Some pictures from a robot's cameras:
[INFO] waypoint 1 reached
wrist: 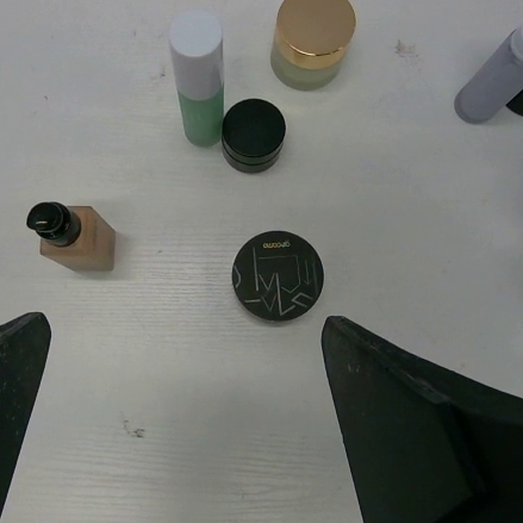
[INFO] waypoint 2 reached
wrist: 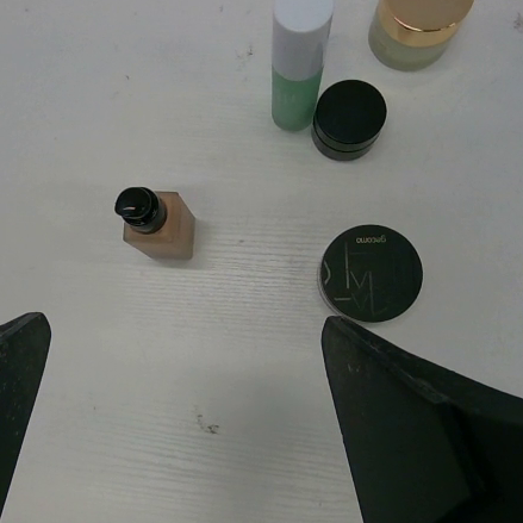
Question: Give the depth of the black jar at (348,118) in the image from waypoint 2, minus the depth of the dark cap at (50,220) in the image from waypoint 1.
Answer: 4.3cm

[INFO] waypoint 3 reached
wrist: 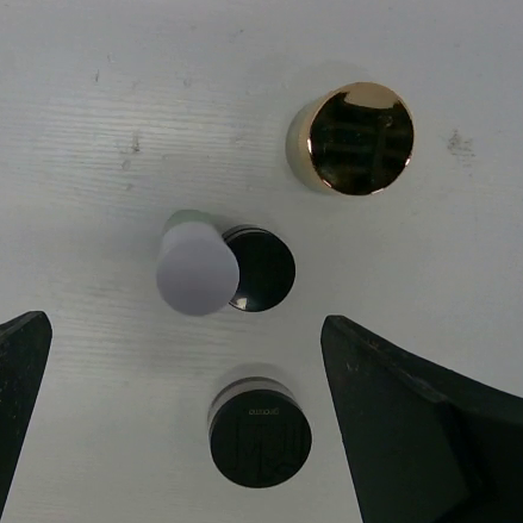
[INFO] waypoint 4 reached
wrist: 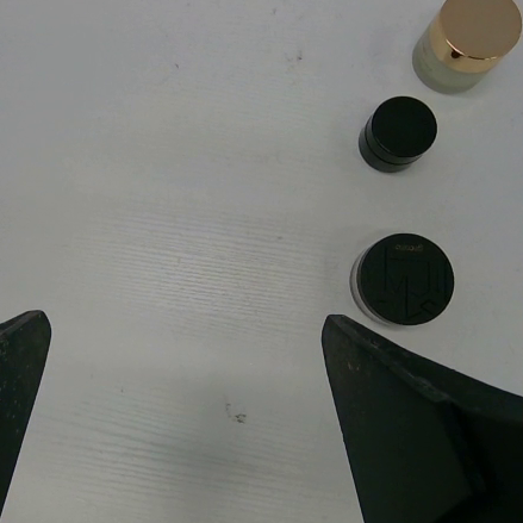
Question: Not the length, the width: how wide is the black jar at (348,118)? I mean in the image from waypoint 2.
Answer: roughly 4.3cm

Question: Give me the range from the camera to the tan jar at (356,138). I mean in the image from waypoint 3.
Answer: roughly 22.8cm

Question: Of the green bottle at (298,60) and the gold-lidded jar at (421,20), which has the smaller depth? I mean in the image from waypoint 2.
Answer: the green bottle

